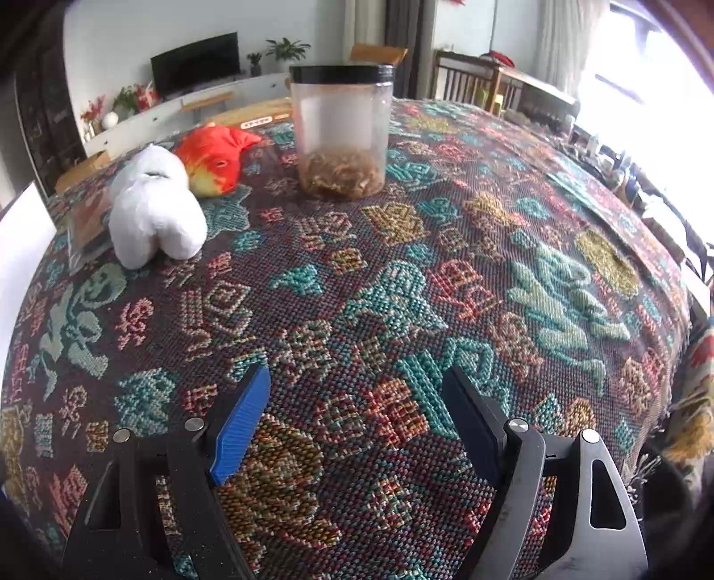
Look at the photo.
Prompt: What depth does the camera see pixel (528,256) at? I need it in centimeters. Digits only.
Response: 19.3

Prompt: Depth-wise, which is further back, pixel (408,199) or pixel (485,105)?
Response: pixel (485,105)

Prompt: Say the depth of pixel (467,128). I need it in centimeters. Digits only.
Response: 41.6

Prompt: How much distance lies between pixel (408,199) and pixel (184,100), point to point? I need it in centimeters. Digits only.
Response: 274.7

Prompt: In terms of distance to the camera, which is greater: pixel (184,100) or pixel (213,180)?
Response: pixel (184,100)

